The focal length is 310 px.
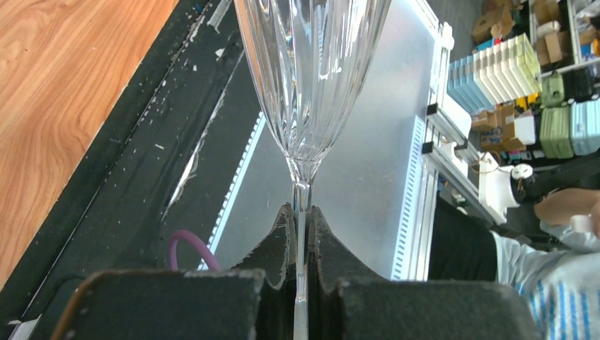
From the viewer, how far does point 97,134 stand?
0.28 m

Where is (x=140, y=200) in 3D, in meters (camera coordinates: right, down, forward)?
(-0.163, 0.028, 0.299)

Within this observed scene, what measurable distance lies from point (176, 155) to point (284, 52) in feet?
0.91

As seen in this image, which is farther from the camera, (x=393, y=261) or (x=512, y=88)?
(x=512, y=88)

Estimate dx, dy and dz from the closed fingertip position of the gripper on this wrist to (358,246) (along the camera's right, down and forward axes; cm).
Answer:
(8.8, 10.3, 35.4)

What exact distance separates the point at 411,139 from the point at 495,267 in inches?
21.28

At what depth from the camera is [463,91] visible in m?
1.85

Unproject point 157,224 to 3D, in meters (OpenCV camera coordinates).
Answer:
(-0.149, 0.052, 0.305)

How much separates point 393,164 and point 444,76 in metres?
0.39

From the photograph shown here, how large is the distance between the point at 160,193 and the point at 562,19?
16.537ft

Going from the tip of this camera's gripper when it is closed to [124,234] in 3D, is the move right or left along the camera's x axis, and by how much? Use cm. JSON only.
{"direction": "left", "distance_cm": 17.0}

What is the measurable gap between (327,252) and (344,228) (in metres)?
0.41

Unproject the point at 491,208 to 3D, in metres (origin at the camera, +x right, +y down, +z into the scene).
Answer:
(0.504, 0.097, 0.823)

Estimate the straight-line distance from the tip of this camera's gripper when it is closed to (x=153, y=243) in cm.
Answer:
21.8

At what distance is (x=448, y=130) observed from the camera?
75.1 centimetres

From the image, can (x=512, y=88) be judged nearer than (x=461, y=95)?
Yes

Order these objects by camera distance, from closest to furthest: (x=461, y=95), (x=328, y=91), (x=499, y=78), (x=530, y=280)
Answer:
(x=328, y=91) < (x=530, y=280) < (x=499, y=78) < (x=461, y=95)

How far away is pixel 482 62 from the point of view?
174.1cm

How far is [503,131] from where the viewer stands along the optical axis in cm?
311.5

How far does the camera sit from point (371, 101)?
23.17 inches

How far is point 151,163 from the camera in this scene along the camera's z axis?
311 mm

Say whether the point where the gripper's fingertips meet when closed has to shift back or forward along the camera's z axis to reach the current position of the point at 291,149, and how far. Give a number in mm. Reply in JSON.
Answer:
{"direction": "back", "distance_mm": 52}

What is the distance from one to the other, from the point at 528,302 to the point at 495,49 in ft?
4.76

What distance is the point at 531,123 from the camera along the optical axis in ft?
10.00

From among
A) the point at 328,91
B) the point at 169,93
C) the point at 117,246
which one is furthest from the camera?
the point at 169,93

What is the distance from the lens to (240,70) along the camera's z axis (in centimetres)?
39.6

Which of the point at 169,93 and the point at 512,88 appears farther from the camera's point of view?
the point at 512,88
